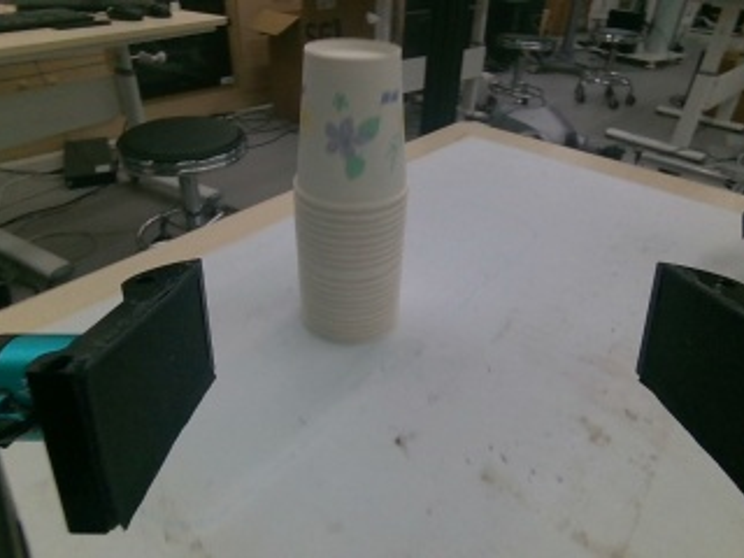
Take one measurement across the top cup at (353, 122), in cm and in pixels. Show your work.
True size: about 5.7 cm
Opposite edges: (301, 122), (403, 122)
Size in the image = 403 - 301 = 102 px
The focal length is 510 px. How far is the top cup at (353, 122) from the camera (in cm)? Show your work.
Distance from the camera = focal length * true size / size in the image = 510 * 5.7 / 102 = 28.5 cm
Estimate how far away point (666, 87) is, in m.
3.75
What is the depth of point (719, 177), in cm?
210.4
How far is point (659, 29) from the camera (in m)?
4.30
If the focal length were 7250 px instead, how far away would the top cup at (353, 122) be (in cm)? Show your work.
Distance from the camera = focal length * true size / size in the image = 7250 * 5.7 / 102 = 405.1 cm
